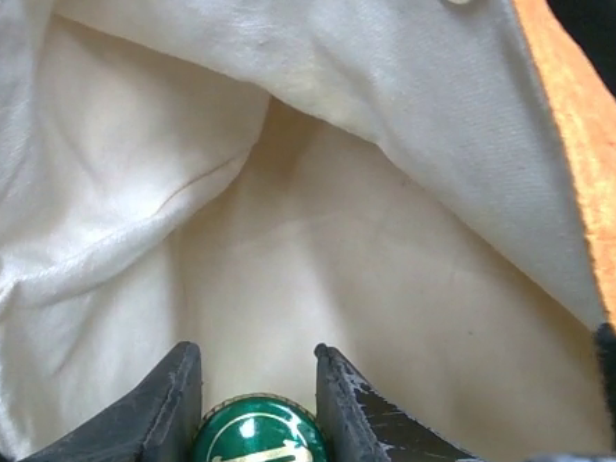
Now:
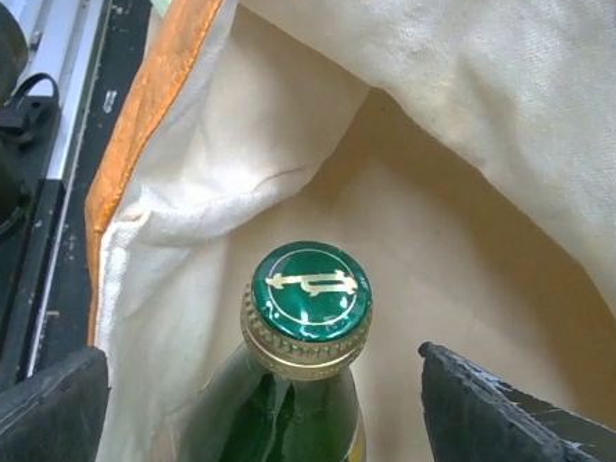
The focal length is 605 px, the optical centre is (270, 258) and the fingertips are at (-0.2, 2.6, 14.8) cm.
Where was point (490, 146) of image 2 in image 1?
[375, 122]
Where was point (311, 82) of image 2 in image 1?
[202, 77]
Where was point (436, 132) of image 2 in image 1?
[320, 114]
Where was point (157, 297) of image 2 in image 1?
[86, 341]
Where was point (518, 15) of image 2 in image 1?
out of view
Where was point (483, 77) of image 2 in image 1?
[337, 56]
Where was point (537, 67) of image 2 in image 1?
[378, 41]
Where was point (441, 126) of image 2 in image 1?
[323, 108]
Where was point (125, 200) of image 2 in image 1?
out of view
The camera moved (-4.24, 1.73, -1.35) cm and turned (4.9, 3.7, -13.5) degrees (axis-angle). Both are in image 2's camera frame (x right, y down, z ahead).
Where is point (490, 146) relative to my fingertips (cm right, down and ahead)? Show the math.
In image 1: (375, 122)
Lens distortion: small
Without the rotation = (375, 122) rotated by (-4.9, -3.7, 13.5) degrees = (356, 199)
Disparity in x = 356 - 490 = -134 px
Pixels from centre = 356 - 270 = 86 px
Depth = (focal length * move right - pixels from centre * move ahead) / disparity = (605 * (-4.24) - 86 * (-1.35)) / (-134) = (-2565.2 - (-116.1)) / (-134) = -2449.1 / (-134) = 18.3 cm
Right of the camera = (x - centre x) * depth / focal length = (490 - 270) * 18.3 / 605 = 6.7 cm
Down from the camera = (y - centre y) * depth / focal length = (146 - 258) * 18.3 / 605 = -3.4 cm
Offset = (right, down, depth) - fingertips = (6.7, -3.4, 18.3) - (-0.2, 2.6, 14.8) = (6.9, -6.0, 3.5) cm
If I closed now, would that point be between the fingertips? no
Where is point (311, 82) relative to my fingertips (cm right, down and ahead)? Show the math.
In image 1: (202, 77)
Lens distortion: small
Without the rotation = (202, 77) rotated by (-4.9, -3.7, 13.5) degrees = (202, 115)
Disparity in x = 202 - 311 = -109 px
Pixels from centre = 202 - 270 = -68 px
Depth = (focal length * move right - pixels from centre * move ahead) / disparity = (605 * (-4.24) - (-68) * (-1.35)) / (-109) = (-2565.2 - 91.8) / (-109) = -2657 / (-109) = 24.4 cm
Right of the camera = (x - centre x) * depth / focal length = (311 - 270) * 24.4 / 605 = 1.7 cm
Down from the camera = (y - centre y) * depth / focal length = (82 - 258) * 24.4 / 605 = -7.1 cm
Offset = (right, down, depth) - fingertips = (1.7, -7.1, 24.4) - (-0.2, 2.6, 14.8) = (1.9, -9.7, 9.6) cm
If I closed now, would that point be between the fingertips? no
